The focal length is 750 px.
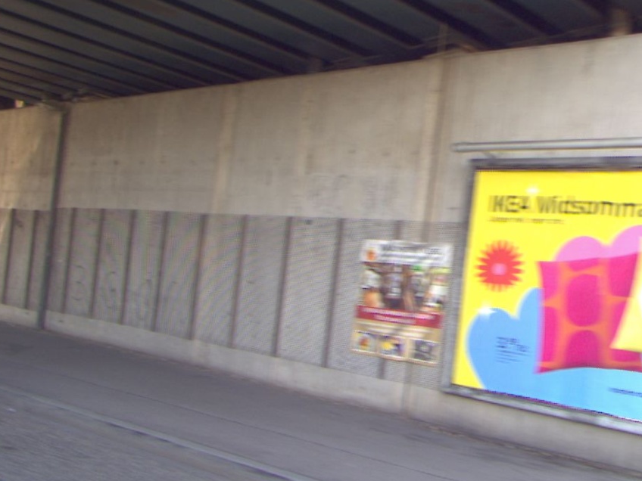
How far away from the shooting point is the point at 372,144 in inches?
410

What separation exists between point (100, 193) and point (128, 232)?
1.36 meters

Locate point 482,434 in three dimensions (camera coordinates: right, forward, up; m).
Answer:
(1.87, 8.40, -2.17)

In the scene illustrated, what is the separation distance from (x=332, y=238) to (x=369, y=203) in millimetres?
783

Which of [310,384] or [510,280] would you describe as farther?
[310,384]

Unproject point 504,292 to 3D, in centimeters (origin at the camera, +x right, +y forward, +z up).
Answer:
(211, 838, -55)

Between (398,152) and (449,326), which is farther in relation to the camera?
(398,152)

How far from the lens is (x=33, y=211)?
17199mm

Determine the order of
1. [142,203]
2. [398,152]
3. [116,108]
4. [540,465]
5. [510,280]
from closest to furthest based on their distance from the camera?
1. [540,465]
2. [510,280]
3. [398,152]
4. [142,203]
5. [116,108]

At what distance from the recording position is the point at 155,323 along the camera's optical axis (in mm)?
13500

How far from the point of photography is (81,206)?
15.8 m

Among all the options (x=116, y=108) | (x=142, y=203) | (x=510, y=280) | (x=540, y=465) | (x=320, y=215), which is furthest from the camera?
(x=116, y=108)

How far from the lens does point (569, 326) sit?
7706 millimetres

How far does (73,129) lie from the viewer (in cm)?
1637

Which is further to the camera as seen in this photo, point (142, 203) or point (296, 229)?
point (142, 203)

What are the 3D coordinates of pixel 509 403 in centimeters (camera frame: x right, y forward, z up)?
(210, 809, -175)

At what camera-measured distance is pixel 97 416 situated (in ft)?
26.6

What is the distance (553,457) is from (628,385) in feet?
3.68

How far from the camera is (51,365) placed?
1158 cm

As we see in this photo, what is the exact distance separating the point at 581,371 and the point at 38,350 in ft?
30.1

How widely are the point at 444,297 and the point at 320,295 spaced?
2184 mm

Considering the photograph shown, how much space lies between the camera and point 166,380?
434 inches

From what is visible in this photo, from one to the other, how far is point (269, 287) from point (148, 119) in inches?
182
